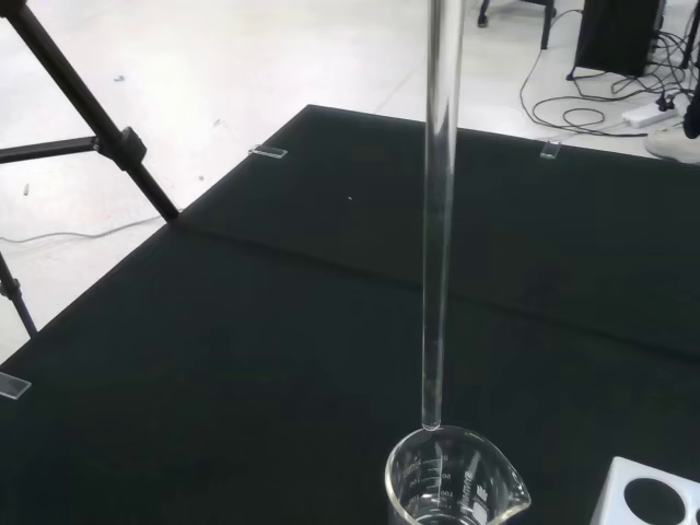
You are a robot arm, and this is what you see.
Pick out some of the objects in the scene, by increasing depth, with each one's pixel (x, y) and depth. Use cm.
- clear glass beaker: [444, 475], 39.5 cm
- black tripod: [125, 148], 70.5 cm
- white power strip: [649, 114], 260.9 cm
- black computer tower: [617, 36], 284.5 cm

